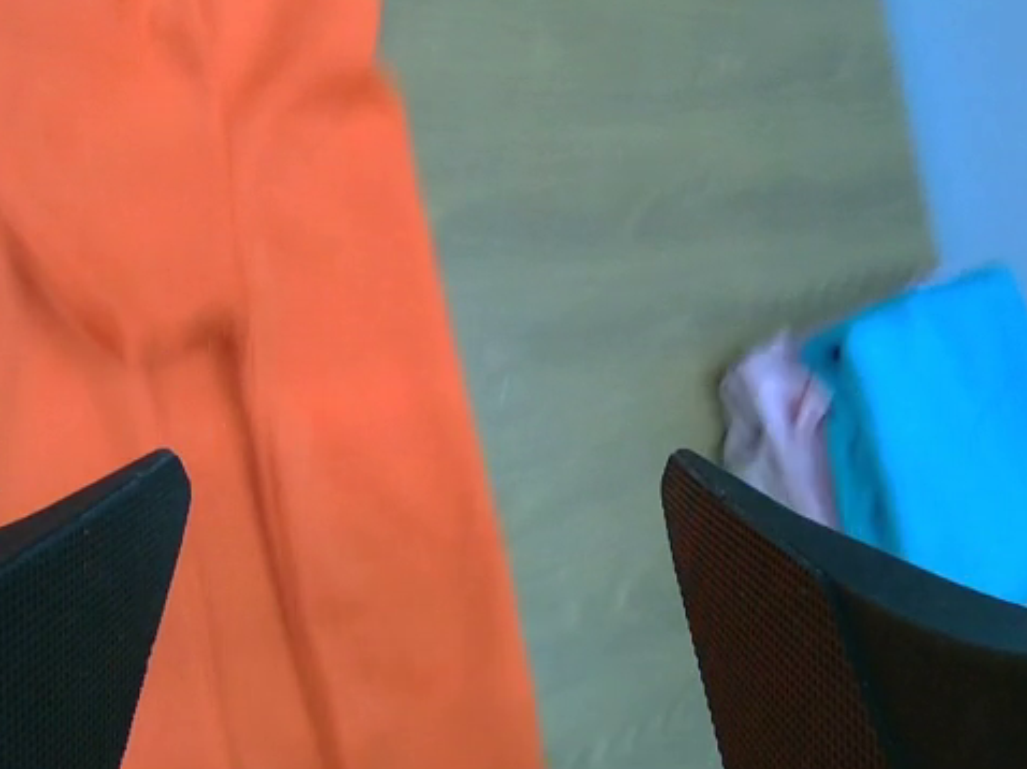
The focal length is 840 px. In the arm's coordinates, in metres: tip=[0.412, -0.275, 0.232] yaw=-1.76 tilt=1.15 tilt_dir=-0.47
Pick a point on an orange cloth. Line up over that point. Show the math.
Orange cloth: pixel (136, 226)
Spot straight below the gripper: (159, 505)
Offset right in the image ≈ -0.017 m
Offset up in the image ≈ 0.112 m
Image right, in the arm's axes = (cos(yaw), sin(yaw)) = (cos(-1.76), sin(-1.76)) = (-0.188, -0.982)
Image up, in the arm's axes = (-sin(yaw), cos(yaw)) = (0.982, -0.188)
Move = offset right × image right + offset up × image up = -0.017 × (-0.188, -0.982) + 0.112 × (0.982, -0.188) = (0.113, -0.004) m
Target = tip + move = (0.412, -0.275) + (0.113, -0.004) = (0.525, -0.279) m
Length of the move = √(0.113² + (-0.004)²) = 0.113 m
Lined up before the move (within 0.02 m)? 0.113 ≥ 0.02, so no
